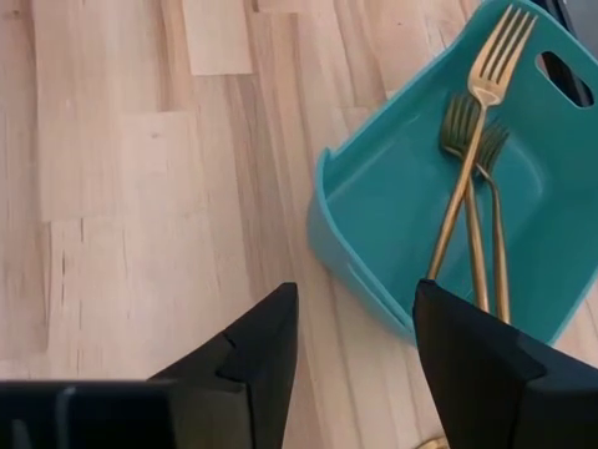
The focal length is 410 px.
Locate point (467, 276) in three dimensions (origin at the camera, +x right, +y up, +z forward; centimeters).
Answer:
(11.6, -3.5, 27.0)

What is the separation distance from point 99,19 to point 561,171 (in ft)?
1.113

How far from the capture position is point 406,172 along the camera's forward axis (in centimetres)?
28.4

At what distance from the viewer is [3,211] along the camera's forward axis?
0.775 ft

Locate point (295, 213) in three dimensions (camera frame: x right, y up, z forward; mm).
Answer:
(-1, 7, 266)

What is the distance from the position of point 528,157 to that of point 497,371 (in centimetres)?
28.5

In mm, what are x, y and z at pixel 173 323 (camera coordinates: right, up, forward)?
(-72, -57, 236)

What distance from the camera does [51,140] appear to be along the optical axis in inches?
9.87

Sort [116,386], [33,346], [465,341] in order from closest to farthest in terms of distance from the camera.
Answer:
[116,386], [465,341], [33,346]

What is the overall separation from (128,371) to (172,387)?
218mm

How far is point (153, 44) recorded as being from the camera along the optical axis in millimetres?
279

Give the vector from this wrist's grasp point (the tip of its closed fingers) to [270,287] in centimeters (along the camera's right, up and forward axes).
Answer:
(-3.4, -2.0, 14.3)

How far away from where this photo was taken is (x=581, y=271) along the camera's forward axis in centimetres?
21.0

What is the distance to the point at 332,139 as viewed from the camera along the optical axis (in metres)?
0.284

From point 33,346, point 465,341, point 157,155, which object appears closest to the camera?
point 465,341

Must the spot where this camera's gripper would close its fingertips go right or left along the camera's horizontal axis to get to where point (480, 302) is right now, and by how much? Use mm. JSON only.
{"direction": "right", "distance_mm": 75}

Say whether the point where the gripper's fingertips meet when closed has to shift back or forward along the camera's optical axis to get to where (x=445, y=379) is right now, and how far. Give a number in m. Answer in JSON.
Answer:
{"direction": "back", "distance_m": 0.024}

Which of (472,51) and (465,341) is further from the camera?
(472,51)

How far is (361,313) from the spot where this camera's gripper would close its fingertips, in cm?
15.5

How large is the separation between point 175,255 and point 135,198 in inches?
1.67

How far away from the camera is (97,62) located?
0.268 metres

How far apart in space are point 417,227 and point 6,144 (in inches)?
10.25

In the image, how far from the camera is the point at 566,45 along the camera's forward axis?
243 mm

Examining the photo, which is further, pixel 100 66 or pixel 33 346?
pixel 100 66

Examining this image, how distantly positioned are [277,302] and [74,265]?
19.0 cm

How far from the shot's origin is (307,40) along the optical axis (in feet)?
0.989
